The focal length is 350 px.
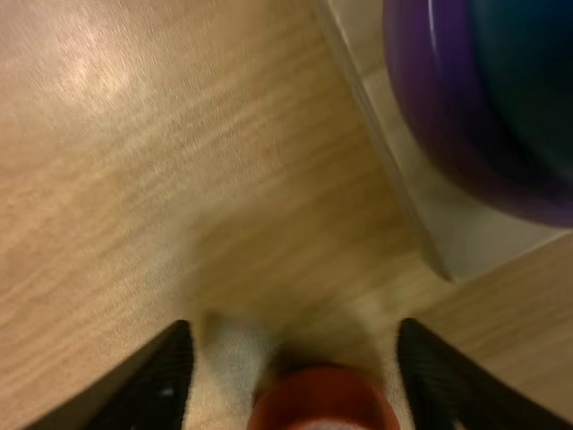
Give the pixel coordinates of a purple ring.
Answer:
(439,107)

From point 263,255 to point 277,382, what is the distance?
40 millimetres

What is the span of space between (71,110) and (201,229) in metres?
0.04

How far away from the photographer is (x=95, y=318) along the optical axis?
0.10 metres

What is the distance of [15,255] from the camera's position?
0.314 ft

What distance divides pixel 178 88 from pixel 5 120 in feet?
0.15

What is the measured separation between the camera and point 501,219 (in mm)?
76

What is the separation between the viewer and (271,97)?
89 millimetres

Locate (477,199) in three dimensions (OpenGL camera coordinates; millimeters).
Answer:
(37, 3, -68)

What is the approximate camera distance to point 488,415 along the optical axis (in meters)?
0.05

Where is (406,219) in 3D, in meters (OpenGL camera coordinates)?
(0.032, -0.002, -0.095)

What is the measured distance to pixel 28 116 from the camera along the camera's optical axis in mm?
89

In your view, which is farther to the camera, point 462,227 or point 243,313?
point 243,313

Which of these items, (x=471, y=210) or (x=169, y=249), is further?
(x=169, y=249)

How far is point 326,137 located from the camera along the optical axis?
0.300 ft

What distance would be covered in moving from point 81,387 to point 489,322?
0.12 meters

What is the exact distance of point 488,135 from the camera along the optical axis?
5.0 centimetres

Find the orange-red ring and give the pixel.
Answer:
(324, 399)
